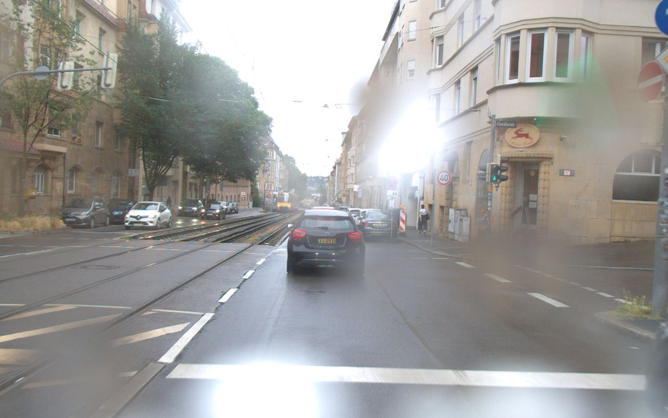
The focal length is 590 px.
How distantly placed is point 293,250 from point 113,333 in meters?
6.36

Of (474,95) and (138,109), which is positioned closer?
(474,95)

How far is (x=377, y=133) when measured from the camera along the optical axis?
214 ft

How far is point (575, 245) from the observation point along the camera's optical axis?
66.2ft

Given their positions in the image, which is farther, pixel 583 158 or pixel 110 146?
pixel 110 146

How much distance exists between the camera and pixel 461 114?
28769mm

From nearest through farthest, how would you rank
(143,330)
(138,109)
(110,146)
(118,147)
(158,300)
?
1. (143,330)
2. (158,300)
3. (138,109)
4. (110,146)
5. (118,147)

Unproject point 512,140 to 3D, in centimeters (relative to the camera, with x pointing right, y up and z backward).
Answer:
(638, 232, -2108)

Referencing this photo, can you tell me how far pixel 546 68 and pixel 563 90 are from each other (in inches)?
37.4

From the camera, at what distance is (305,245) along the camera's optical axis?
12.7 metres

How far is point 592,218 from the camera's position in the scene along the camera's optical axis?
20.6m

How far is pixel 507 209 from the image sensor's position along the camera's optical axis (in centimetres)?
2153

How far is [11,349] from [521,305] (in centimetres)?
720

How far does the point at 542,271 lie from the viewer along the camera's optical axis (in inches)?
558

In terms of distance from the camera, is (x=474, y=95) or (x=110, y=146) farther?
(x=110, y=146)

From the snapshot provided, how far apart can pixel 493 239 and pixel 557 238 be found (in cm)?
266

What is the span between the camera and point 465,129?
2788 cm

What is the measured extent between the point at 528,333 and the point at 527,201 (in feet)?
49.5

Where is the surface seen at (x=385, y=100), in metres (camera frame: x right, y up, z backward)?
(5.09, 10.35, -58.92)

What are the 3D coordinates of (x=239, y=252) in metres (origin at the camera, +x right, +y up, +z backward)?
(-2.90, -1.27, -18.23)

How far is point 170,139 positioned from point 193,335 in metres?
37.2

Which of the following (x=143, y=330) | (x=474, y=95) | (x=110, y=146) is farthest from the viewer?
(x=110, y=146)

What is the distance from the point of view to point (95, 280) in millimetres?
10704
